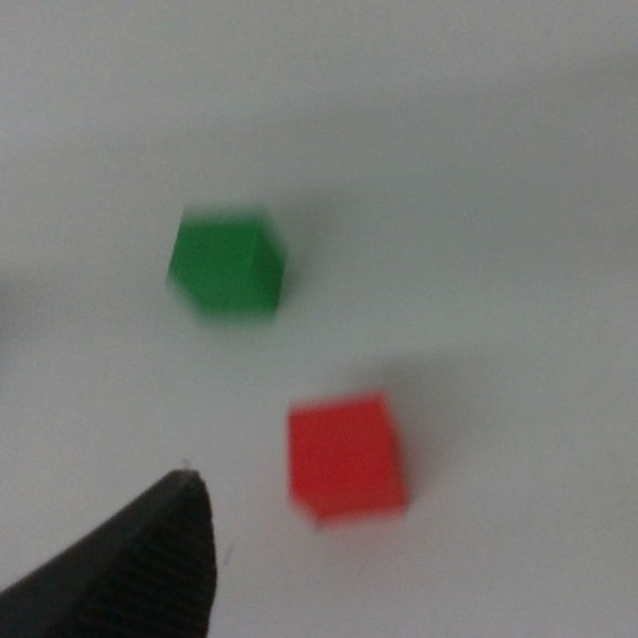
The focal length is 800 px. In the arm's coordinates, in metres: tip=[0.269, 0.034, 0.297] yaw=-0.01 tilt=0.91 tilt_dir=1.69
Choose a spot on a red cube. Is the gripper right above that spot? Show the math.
Red cube: pixel (346, 475)
Going straight down, the gripper lands: below the image
Gap right in the image ≈ -0.078 m
Gap up in the image ≈ 0.100 m
Image right, in the arm's axes = (cos(yaw), sin(yaw)) = (cos(-0.01), sin(-0.01)) = (1.000, -0.010)
Image up, in the arm's axes = (-sin(yaw), cos(yaw)) = (0.010, 1.000)
Move = gap right · image right + gap up · image up = -0.078 · (1.000, -0.010) + 0.100 · (0.010, 1.000) = (-0.077, 0.101) m
New position = tip + move = (0.269, 0.034) + (-0.077, 0.101) = (0.192, 0.135) m
Distance to move = √((-0.077)² + 0.101²) = 0.127 m
Lined up (within 0.02 m)? 0.127 ≥ 0.02, so no
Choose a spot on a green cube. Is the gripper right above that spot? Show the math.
Green cube: pixel (227, 256)
Going straight down, the gripper lands: below the image
Gap right in the image ≈ -0.155 m
Gap up in the image ≈ 0.236 m
Image right, in the arm's axes = (cos(yaw), sin(yaw)) = (cos(-0.01), sin(-0.01)) = (1.000, -0.010)
Image up, in the arm's axes = (-sin(yaw), cos(yaw)) = (0.010, 1.000)
Move = gap right · image right + gap up · image up = -0.155 · (1.000, -0.010) + 0.236 · (0.010, 1.000) = (-0.153, 0.238) m
New position = tip + move = (0.269, 0.034) + (-0.153, 0.238) = (0.116, 0.272) m
Distance to move = √((-0.153)² + 0.238²) = 0.283 m
Lined up (within 0.02 m)? 0.283 ≥ 0.02, so no
